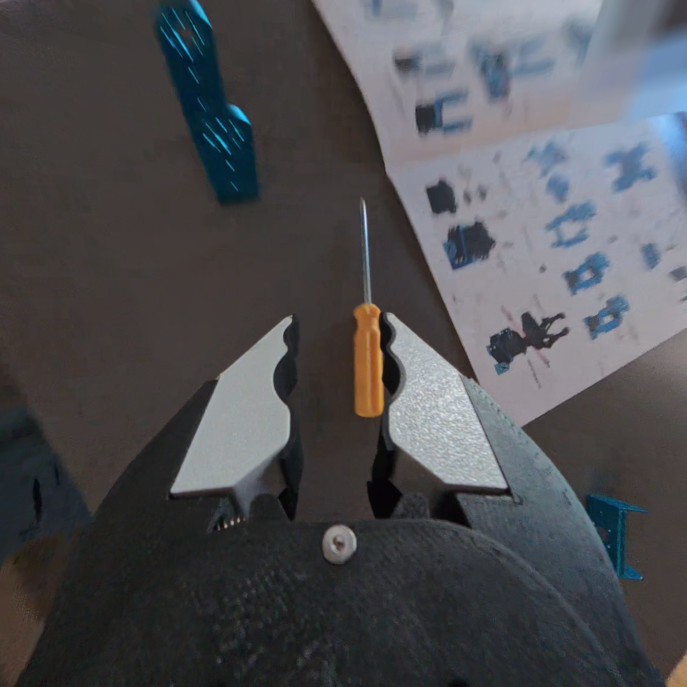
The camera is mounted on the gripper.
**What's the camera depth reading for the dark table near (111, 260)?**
16.3 cm from the camera.

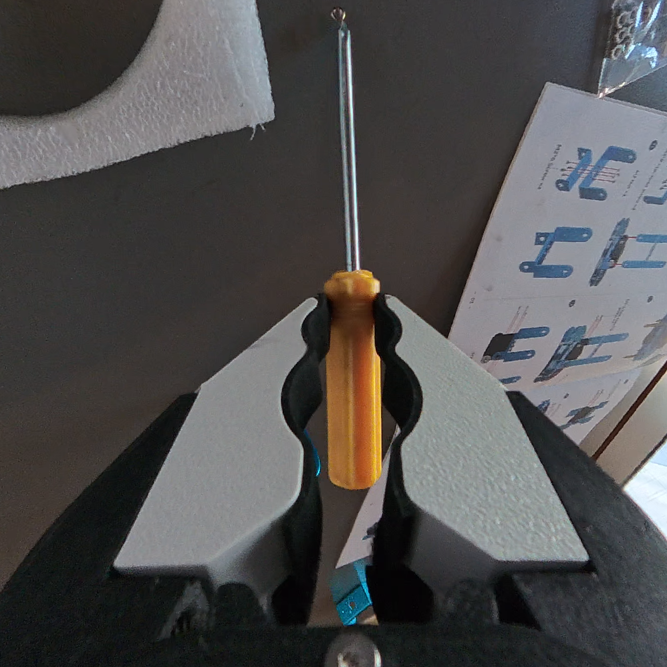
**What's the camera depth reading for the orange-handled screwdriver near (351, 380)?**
14.2 cm from the camera.

